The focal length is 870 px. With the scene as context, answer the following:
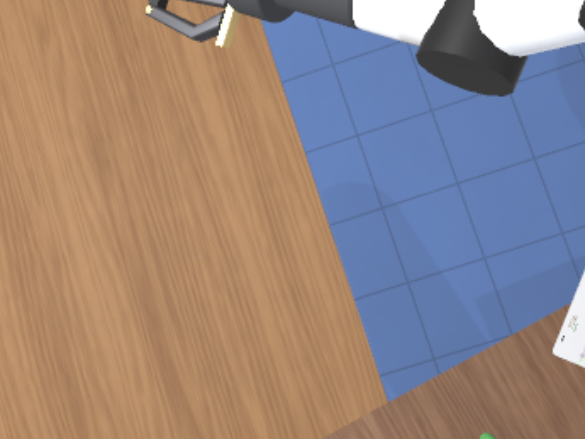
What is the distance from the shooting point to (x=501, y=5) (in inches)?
16.85

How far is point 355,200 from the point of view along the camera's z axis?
66.7cm

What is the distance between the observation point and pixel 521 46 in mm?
435

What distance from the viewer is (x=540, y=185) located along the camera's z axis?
66.0cm

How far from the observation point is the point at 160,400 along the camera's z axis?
1.419 metres

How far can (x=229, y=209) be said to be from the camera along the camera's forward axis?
4.741 feet

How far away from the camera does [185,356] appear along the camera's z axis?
1.424 meters

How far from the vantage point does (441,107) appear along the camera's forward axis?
0.671 metres
